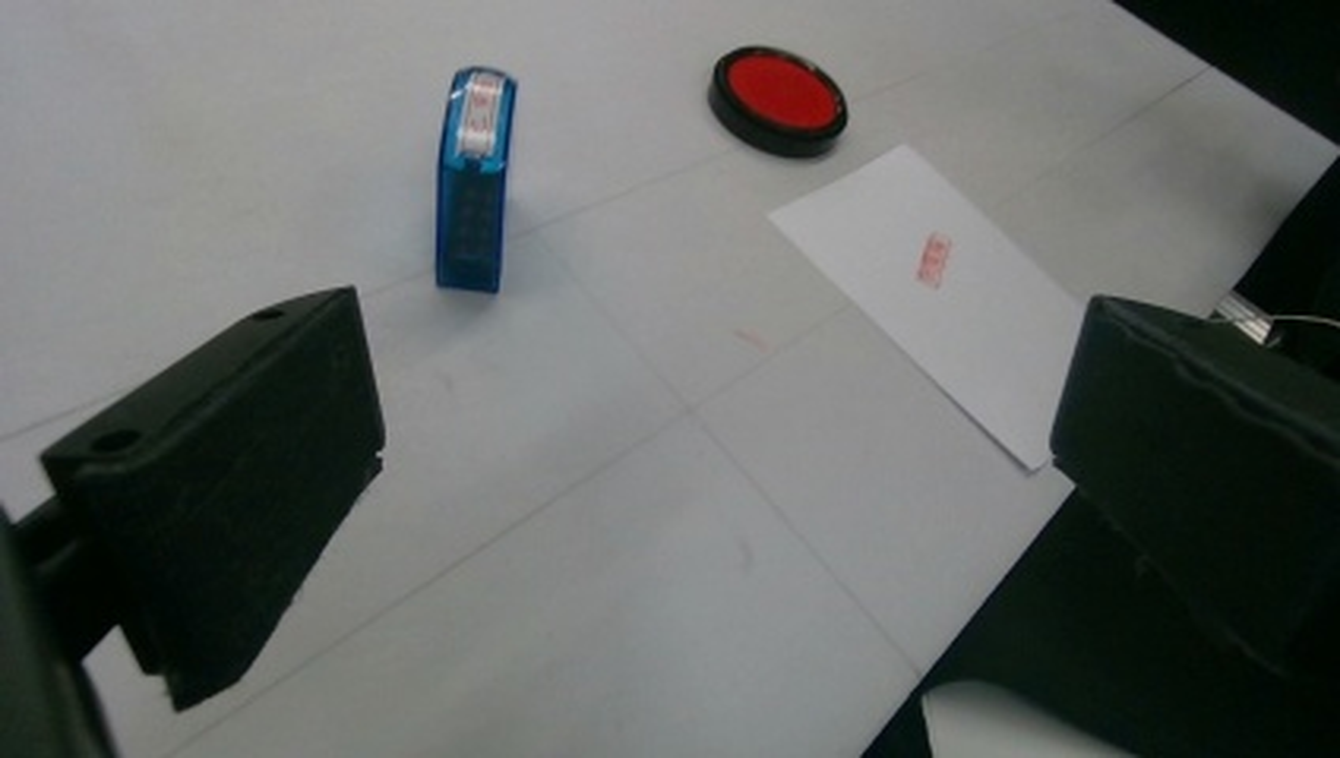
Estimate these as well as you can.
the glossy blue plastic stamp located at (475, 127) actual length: 7 cm
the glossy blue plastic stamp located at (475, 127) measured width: 2 cm
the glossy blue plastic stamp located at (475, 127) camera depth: 20 cm
